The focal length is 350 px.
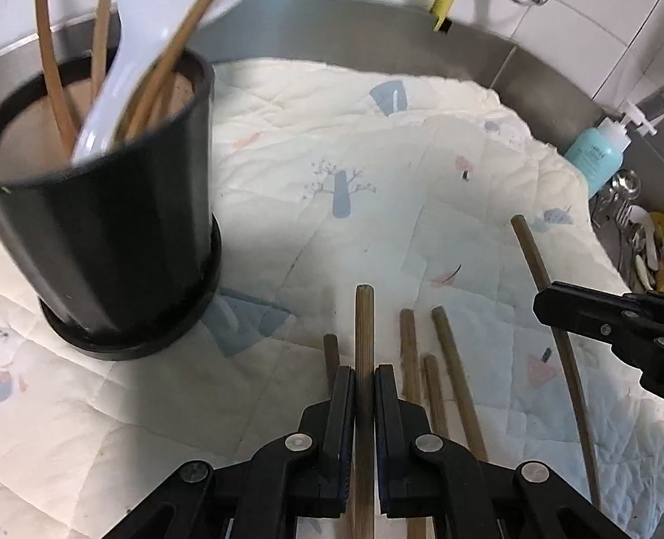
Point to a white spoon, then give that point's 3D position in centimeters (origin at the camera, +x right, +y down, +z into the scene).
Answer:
(115, 82), at (-9.2, -7.8, 10.7)

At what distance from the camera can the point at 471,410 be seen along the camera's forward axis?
0.164 m

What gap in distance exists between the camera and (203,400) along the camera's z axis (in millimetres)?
144

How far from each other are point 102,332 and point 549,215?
0.376 metres

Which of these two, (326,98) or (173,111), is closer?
(173,111)

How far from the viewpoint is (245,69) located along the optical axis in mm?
234

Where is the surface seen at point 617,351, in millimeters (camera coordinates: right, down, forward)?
(117, 33, 103)

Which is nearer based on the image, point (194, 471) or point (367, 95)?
point (194, 471)

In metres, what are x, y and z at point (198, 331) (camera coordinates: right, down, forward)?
(-0.068, 0.030, 0.163)

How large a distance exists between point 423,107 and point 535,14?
0.973ft

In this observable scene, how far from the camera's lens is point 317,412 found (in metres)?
0.098

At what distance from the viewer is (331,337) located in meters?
0.178

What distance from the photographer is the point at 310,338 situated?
0.175 m

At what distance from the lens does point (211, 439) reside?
0.442ft

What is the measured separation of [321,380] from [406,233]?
121mm

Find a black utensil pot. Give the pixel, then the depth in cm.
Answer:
[98,232], 8.6 cm

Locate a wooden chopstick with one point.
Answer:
(365, 333)

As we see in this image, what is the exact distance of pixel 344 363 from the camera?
6.76 inches

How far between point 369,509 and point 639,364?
11.5 centimetres

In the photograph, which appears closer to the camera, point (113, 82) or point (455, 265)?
point (113, 82)
